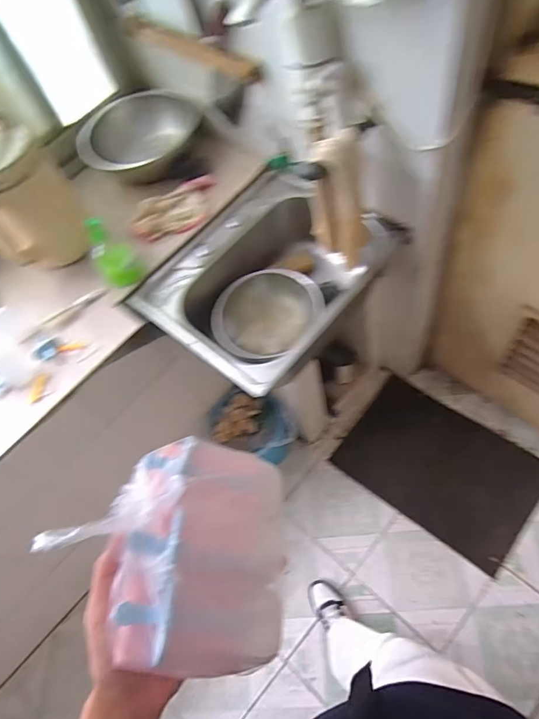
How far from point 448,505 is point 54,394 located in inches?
42.15

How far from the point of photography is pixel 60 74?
3.575ft

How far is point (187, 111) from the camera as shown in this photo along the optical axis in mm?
1123

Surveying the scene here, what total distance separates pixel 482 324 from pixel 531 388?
0.787 ft

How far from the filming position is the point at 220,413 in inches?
52.08

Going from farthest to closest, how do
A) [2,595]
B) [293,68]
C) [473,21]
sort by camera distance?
[2,595] > [293,68] > [473,21]

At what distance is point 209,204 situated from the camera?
3.498ft

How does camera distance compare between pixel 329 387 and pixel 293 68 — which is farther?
pixel 329 387

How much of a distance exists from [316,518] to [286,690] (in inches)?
17.16

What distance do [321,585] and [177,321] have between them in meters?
0.82

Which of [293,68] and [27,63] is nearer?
[293,68]

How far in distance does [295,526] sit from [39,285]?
3.090 ft

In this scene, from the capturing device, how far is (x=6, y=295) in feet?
3.43

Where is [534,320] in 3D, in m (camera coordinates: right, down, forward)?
(0.583, -0.084, 0.977)

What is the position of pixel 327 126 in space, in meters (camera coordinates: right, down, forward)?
(0.106, -0.425, 0.840)

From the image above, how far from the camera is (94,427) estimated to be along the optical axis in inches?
40.81

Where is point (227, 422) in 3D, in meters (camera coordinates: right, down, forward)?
(-0.122, 0.184, 1.324)

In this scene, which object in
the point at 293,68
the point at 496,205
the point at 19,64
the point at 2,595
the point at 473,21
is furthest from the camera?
the point at 2,595

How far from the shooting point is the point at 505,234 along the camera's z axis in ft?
2.93

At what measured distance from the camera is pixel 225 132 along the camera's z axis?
1.12 meters

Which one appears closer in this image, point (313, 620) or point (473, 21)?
point (473, 21)

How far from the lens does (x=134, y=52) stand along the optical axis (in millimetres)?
1106

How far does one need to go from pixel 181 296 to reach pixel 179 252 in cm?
12.0
